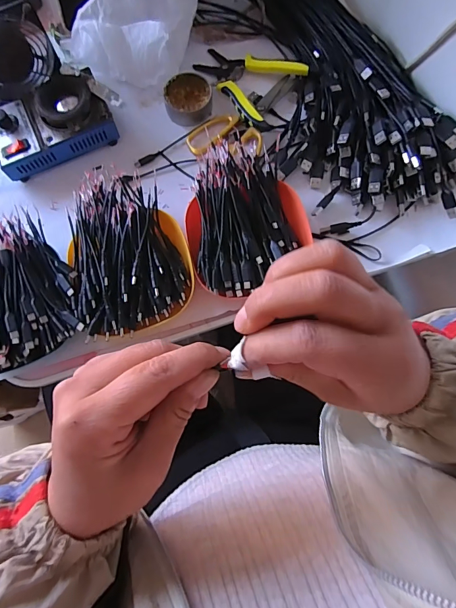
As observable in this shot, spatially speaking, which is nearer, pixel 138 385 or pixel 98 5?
pixel 138 385

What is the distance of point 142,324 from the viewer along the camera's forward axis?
0.40m

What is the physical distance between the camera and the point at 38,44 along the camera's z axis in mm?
445

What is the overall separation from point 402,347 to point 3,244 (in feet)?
1.33

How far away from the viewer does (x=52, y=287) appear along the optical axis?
39.6cm

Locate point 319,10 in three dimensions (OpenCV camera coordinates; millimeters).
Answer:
(125, -405, 490)

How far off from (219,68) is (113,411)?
19.44 inches

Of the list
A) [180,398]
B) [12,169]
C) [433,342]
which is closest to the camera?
[180,398]

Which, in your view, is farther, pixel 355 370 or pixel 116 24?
pixel 116 24

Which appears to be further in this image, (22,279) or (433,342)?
(22,279)

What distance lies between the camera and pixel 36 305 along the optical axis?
0.39m

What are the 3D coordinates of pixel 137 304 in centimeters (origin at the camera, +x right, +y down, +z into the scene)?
(-9.7, -0.1, 38.9)

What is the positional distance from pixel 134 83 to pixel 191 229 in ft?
0.79

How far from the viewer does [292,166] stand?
0.45 m

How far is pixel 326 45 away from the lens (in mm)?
479

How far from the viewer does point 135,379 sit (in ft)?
0.58

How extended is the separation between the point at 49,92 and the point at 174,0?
0.20 m

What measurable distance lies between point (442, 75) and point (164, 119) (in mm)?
340

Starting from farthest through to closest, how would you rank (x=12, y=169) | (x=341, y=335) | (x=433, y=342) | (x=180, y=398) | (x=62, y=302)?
(x=12, y=169)
(x=62, y=302)
(x=433, y=342)
(x=180, y=398)
(x=341, y=335)

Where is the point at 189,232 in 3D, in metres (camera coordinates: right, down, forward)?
(-0.045, -0.083, 0.416)

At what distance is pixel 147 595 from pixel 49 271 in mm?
305

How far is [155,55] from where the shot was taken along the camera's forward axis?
17.83 inches

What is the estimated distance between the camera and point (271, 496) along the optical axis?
0.926ft
